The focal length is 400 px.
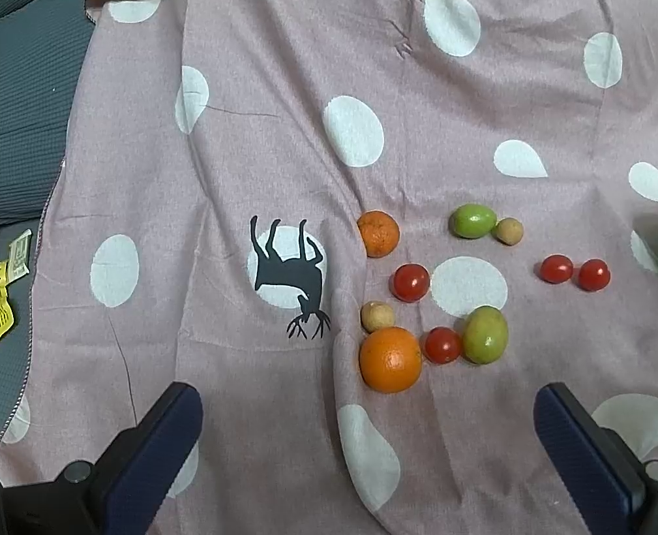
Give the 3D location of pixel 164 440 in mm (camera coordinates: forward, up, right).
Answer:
(89, -43, -43)

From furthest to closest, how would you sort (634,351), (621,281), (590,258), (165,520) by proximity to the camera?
(590,258)
(621,281)
(634,351)
(165,520)

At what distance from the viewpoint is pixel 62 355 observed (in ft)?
1.008

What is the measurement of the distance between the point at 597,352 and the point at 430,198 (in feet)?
0.693

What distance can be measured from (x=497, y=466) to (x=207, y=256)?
0.274 meters

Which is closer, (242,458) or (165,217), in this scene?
(242,458)

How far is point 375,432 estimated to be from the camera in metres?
0.237

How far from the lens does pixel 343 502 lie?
0.700ft

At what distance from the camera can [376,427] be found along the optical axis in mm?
240

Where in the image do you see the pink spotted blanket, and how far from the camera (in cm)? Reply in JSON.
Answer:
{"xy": [437, 106], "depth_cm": 39.7}

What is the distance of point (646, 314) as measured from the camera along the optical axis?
25.6 centimetres

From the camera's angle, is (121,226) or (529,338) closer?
(529,338)

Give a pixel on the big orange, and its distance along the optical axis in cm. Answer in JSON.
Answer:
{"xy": [390, 359], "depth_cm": 25.4}

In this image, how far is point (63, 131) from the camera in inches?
15.18

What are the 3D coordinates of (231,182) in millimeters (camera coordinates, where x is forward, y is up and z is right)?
(334, 73, -85)

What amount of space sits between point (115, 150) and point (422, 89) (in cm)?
33.0

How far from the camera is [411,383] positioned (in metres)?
0.258

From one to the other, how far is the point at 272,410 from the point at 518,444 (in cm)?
16.8

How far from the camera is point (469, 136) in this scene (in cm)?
40.7
